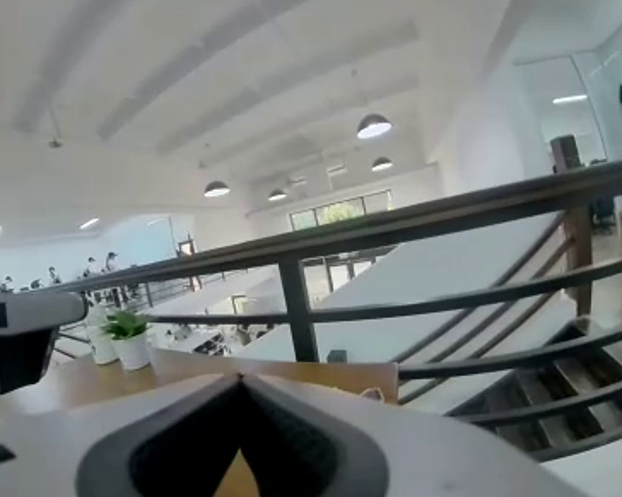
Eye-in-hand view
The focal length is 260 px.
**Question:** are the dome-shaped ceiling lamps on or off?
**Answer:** on

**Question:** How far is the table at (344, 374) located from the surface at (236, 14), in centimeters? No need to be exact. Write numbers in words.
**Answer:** Three hundred ninety-five centimetres.

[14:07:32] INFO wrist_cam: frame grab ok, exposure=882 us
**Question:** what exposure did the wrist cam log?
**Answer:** It logged an exposure of 882 us.

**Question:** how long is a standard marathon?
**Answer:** A marathon is about 42.2 km long.

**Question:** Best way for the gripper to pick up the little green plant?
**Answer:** Grip it gently by its pot and keep it level, without squeezing the leaves.

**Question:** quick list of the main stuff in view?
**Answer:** railing, potted plant, wooden surface, stairs, hanging lamps, windows, gripper

